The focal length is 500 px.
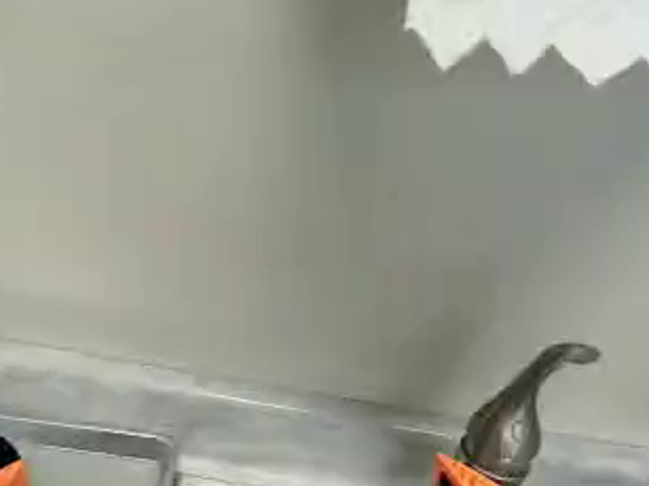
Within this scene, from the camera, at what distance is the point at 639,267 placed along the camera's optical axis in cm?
42.7

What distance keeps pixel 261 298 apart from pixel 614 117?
27.1cm

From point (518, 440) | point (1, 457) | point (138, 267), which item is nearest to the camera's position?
point (1, 457)

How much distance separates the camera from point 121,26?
35.7 centimetres

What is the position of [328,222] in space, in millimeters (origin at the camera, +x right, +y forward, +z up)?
(1, 414, 13)

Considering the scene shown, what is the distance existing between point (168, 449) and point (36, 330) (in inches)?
7.12

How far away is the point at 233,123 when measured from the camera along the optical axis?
15.07 inches

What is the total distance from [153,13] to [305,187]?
153mm

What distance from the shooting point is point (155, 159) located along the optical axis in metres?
0.394

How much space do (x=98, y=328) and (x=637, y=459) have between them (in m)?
0.519

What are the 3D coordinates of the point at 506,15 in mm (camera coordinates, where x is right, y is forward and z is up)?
(48, 168, 60)

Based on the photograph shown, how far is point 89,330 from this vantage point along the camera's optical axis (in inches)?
18.22

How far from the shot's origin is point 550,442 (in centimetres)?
48.9

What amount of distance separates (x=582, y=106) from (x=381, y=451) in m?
0.316

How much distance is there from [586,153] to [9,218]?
444 mm

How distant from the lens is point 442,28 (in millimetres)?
167

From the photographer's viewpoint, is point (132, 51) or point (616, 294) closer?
point (132, 51)

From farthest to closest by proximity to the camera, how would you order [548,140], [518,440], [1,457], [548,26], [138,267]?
[138,267] > [548,140] > [518,440] > [1,457] > [548,26]

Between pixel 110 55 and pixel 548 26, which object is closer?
pixel 548 26

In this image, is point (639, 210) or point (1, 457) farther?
point (639, 210)

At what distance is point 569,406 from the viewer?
0.484m

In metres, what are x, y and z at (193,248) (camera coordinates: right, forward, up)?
(-0.111, 0.425, -0.004)

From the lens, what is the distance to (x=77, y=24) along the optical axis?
0.355 meters
